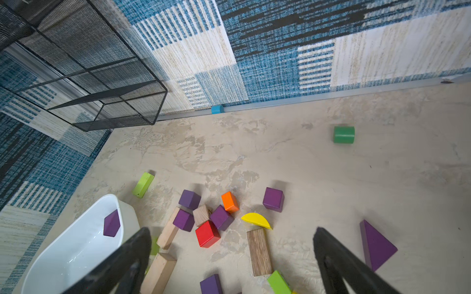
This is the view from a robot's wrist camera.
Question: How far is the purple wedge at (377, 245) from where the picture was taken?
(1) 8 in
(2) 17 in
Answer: 1

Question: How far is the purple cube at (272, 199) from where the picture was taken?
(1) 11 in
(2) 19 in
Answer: 1

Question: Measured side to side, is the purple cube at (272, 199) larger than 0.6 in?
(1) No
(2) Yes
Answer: 2

